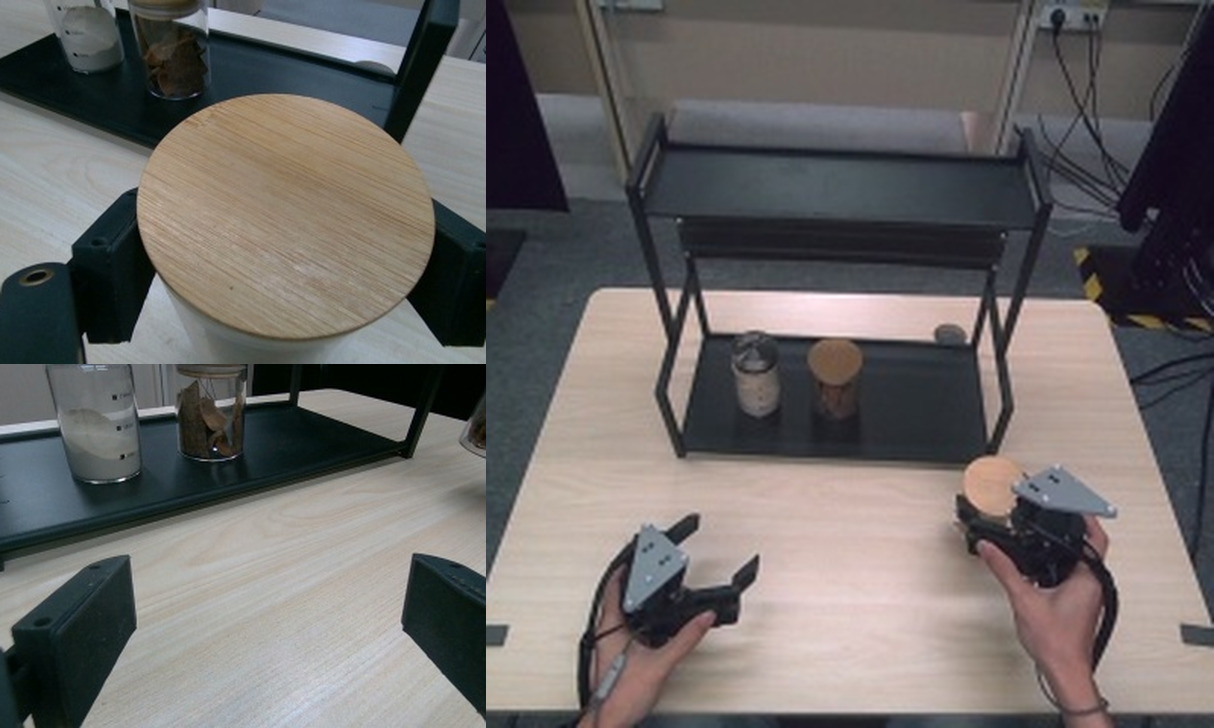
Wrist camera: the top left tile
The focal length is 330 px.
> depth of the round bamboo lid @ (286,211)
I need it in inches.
2.5 inches
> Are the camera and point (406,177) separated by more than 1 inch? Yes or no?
yes
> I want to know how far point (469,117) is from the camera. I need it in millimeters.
318 millimeters
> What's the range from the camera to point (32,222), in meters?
0.219 meters
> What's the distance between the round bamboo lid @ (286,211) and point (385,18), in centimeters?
250.2 centimeters
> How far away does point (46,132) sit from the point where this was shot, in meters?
0.283 meters
